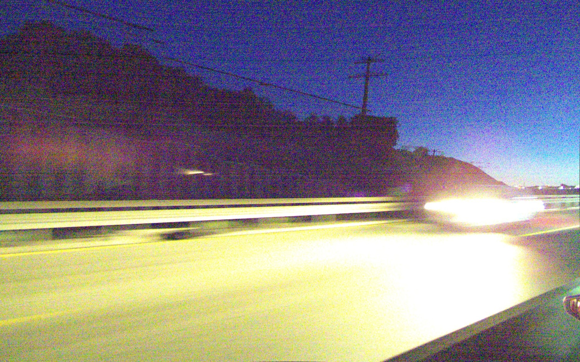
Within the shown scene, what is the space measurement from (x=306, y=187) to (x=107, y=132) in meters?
37.9

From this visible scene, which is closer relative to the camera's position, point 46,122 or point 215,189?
point 46,122

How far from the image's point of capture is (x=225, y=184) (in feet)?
179

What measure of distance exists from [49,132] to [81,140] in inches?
145

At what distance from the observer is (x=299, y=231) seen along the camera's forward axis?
29.5ft

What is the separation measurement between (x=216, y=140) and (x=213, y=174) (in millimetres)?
23092

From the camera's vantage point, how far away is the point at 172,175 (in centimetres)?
4950

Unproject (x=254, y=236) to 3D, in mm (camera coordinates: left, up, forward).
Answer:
(1012, -1381, 8046)

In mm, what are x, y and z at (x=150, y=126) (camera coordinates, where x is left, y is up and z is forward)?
(27783, 10788, 58486)

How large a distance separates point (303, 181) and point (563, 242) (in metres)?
56.9

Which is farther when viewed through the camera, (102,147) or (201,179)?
(201,179)

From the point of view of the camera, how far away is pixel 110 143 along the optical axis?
44.7 meters

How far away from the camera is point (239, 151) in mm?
73923

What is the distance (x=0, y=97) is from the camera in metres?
50.9

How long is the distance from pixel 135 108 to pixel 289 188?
36.0 meters

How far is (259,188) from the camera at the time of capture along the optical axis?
57.7 meters

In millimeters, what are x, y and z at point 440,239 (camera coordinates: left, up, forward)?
(-4056, -1480, 8152)

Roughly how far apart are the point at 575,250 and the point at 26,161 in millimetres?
53067

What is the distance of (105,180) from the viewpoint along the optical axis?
144ft

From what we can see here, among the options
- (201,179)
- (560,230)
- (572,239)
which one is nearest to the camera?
(572,239)

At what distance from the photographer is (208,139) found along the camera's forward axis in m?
71.1

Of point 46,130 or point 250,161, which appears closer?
point 46,130

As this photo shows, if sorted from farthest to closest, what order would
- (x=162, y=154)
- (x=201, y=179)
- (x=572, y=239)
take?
1. (x=201, y=179)
2. (x=162, y=154)
3. (x=572, y=239)
